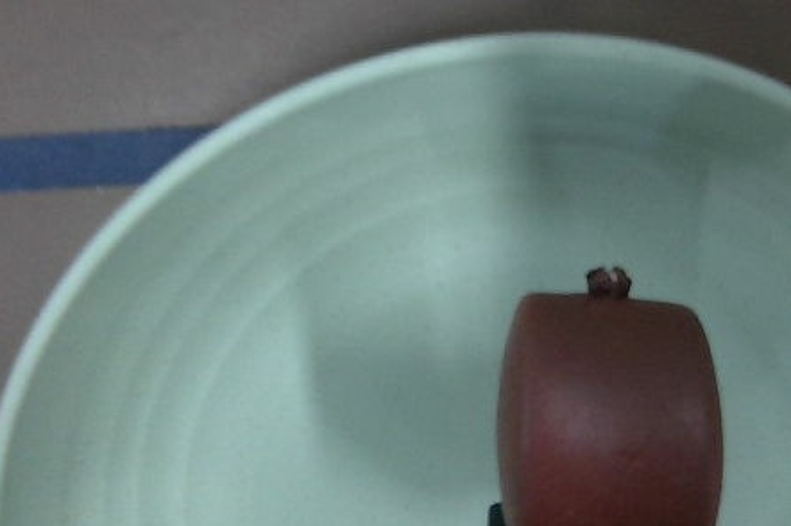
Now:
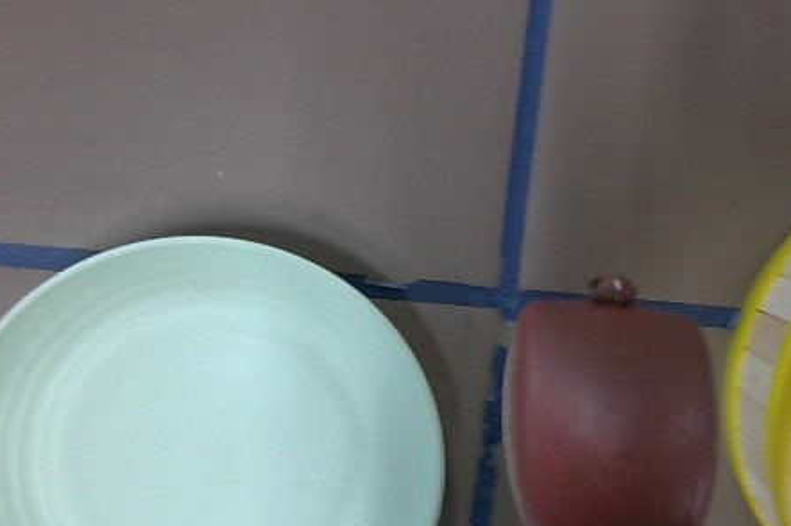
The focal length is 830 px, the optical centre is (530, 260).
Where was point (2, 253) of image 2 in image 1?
[0, 166]
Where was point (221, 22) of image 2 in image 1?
out of view
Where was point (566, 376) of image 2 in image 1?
moved
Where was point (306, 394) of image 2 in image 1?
hidden
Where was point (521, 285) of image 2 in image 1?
out of view
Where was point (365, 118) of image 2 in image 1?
out of view
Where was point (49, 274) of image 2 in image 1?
[112, 198]
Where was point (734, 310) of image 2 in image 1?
out of view
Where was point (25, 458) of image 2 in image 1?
out of view
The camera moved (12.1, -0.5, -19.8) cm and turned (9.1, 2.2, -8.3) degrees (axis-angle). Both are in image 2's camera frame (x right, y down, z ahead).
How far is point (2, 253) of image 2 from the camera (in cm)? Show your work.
In image 1: (0, 166)
Lens distortion: small
Without the rotation = (0, 166) rotated by (-9.1, -2.2, 8.3) degrees = (-29, 218)
Shift in y = 218 - 253 = -35 px
Pixels from centre = 218 - 260 = -42 px
Depth = (focal length * move down - pixels from centre * move ahead) / shift = (830 * (-0.5) - (-42) * (-19.8)) / (-35) = (-415 - 831.6) / (-35) = -1246.6 / (-35) = 35.6 cm
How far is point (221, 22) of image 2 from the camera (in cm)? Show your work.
In image 1: out of view, so can't triangulate
Depth by eye ~ 35.1 cm
